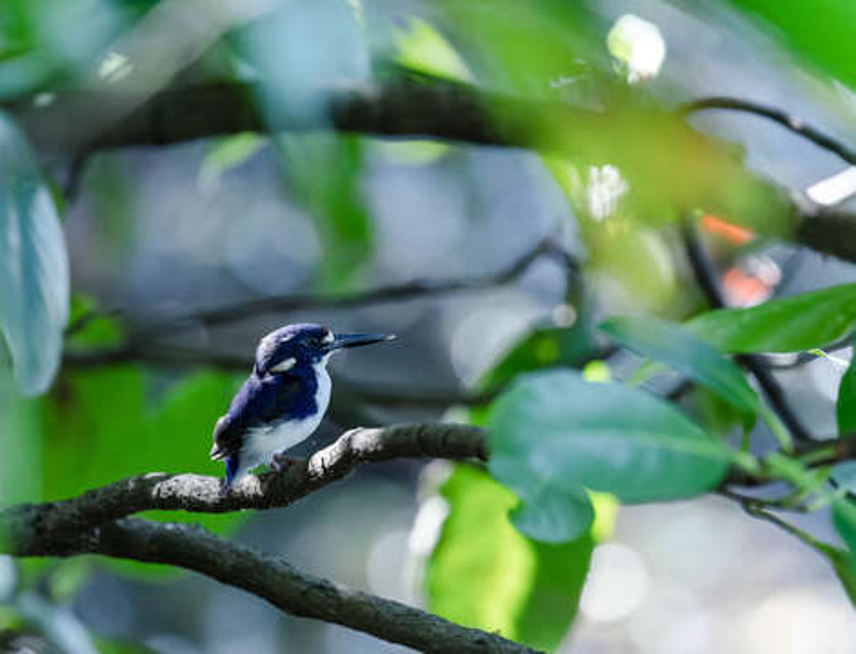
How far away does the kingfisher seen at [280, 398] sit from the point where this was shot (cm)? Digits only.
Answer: 84.8
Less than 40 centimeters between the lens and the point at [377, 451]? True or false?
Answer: False.
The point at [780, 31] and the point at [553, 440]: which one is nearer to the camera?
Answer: point at [780, 31]
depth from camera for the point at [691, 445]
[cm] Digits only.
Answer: 62.9
